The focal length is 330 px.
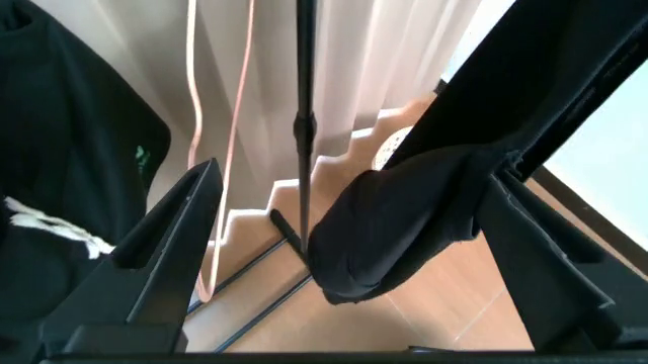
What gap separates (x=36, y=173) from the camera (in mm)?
340

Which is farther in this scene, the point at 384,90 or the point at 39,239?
the point at 384,90

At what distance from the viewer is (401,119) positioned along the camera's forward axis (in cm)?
154.5

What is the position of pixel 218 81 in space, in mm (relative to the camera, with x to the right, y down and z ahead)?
(-198, -191, 635)

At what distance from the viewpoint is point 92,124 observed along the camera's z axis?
40.7cm

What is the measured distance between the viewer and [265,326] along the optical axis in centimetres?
113.0

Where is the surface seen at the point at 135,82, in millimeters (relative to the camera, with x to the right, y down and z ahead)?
(-333, -176, 588)

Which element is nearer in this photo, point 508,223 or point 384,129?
point 508,223

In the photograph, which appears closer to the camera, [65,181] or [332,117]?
[65,181]

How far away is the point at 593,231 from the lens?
131.2cm

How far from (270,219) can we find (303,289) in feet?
0.979

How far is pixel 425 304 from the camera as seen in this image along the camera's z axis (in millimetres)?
1183

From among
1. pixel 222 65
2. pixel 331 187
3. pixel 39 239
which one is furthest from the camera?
pixel 331 187

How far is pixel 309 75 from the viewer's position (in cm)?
38.7

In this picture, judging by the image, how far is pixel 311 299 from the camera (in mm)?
1175

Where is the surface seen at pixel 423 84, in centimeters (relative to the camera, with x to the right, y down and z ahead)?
(45.3, -42.8, 147.1)

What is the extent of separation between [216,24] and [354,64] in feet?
1.535

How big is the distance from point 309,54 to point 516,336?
4.101ft

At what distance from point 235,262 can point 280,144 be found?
0.482 metres

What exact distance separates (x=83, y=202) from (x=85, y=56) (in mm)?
180

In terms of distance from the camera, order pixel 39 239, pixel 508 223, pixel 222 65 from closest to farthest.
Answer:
pixel 508 223 < pixel 39 239 < pixel 222 65

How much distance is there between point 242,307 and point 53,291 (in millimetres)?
877

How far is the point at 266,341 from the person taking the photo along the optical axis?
3.640 ft
